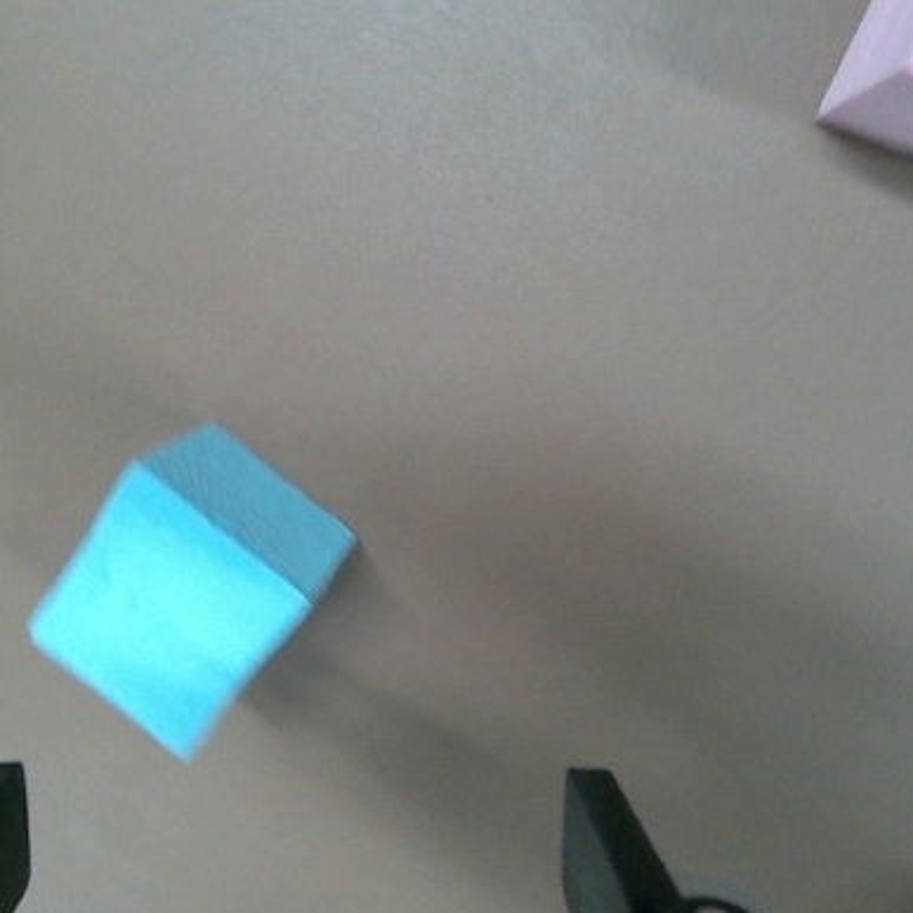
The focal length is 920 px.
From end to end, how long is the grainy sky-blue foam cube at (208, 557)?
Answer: 8.5 centimeters
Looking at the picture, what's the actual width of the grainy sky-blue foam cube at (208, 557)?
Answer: 5.9 centimeters
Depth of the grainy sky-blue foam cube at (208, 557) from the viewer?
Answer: 24.3 centimeters
